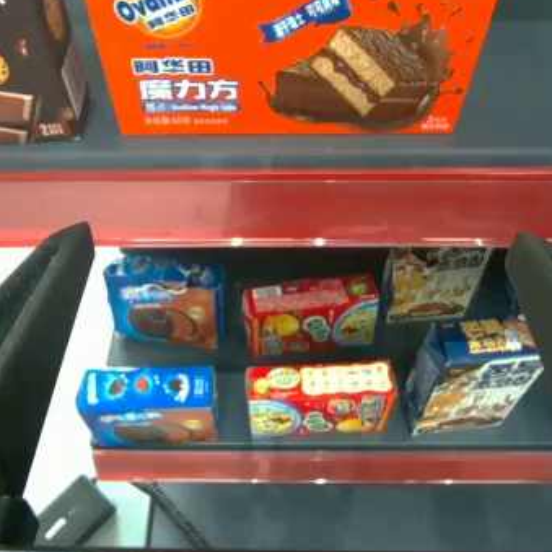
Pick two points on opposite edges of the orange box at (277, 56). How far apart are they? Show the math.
Real size ~ 15.7 cm
Edges: (101, 56), (477, 56)
Size in pixels = 477 - 101 = 376 px
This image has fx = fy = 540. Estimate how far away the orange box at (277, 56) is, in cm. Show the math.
Depth = focal length * real size / size in pixels = 540 * 15.7 / 376 = 22.5 cm
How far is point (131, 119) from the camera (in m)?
0.250
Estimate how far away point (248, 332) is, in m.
0.592
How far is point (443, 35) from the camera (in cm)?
21.4
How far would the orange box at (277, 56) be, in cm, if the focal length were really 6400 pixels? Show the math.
Depth = focal length * real size / size in pixels = 6400 * 15.7 / 376 = 267.2 cm
